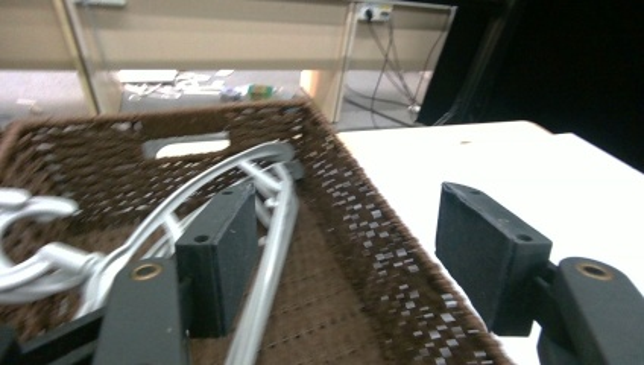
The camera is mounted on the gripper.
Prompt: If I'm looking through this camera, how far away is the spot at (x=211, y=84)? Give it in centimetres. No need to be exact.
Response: Somewhere near 224 centimetres.

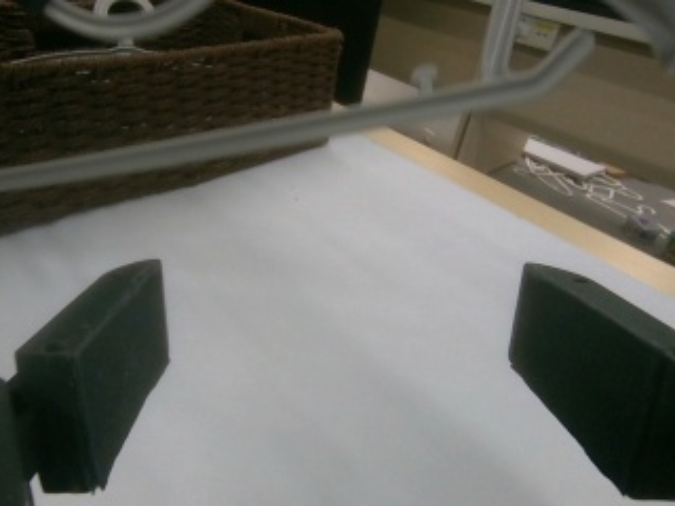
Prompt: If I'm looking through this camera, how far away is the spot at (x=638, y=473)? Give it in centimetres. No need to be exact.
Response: Somewhere near 7 centimetres.

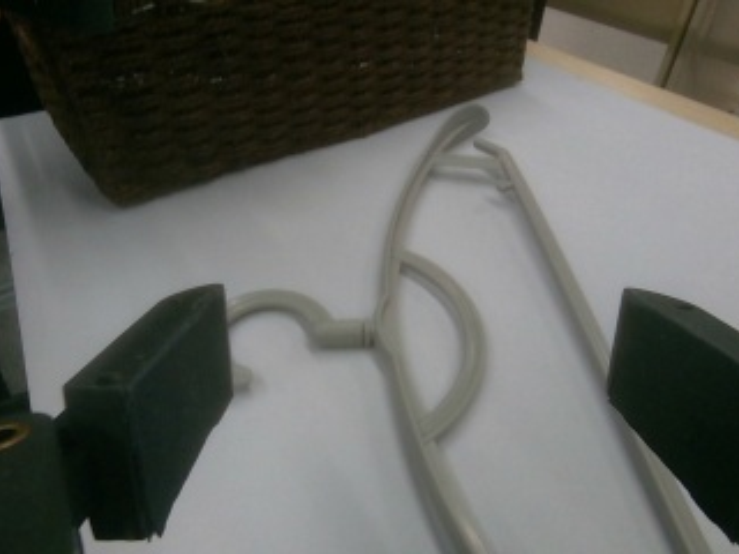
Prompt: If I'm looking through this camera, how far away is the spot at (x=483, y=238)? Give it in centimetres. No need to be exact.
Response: Somewhere near 30 centimetres.

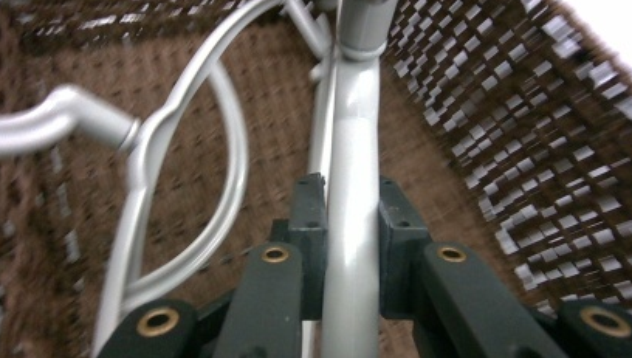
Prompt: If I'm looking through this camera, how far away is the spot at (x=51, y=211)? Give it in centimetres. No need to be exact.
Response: Somewhere near 17 centimetres.

